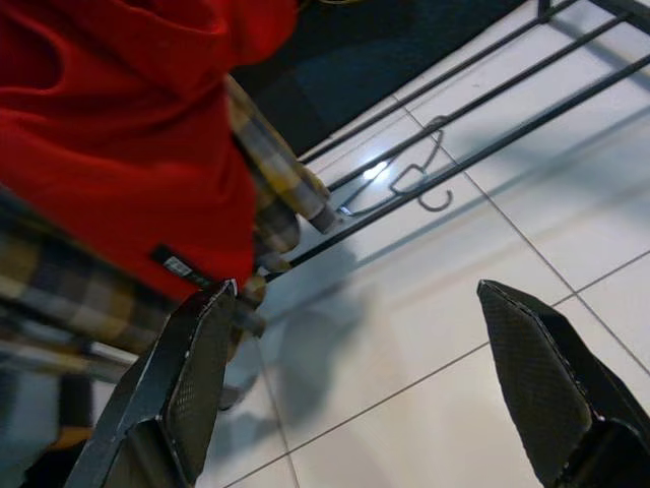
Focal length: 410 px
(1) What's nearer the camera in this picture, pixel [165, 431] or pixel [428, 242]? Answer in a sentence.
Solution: In the depth comparison of pixel [165, 431] and pixel [428, 242], the closer one is pixel [165, 431].
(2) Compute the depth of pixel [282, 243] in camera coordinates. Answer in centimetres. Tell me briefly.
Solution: The depth at pixel [282, 243] is 80 centimetres.
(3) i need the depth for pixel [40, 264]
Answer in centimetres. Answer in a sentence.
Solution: The estimated depth of pixel [40, 264] from the camera is 45 centimetres.
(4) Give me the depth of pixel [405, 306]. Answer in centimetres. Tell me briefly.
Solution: Along the camera's viewing axis, pixel [405, 306] is 76 centimetres out.
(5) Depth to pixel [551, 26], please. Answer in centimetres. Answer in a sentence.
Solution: From where the picture was taken, pixel [551, 26] is about 96 centimetres away.
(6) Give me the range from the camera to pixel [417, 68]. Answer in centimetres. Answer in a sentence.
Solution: From where the picture was taken, pixel [417, 68] is about 108 centimetres away.
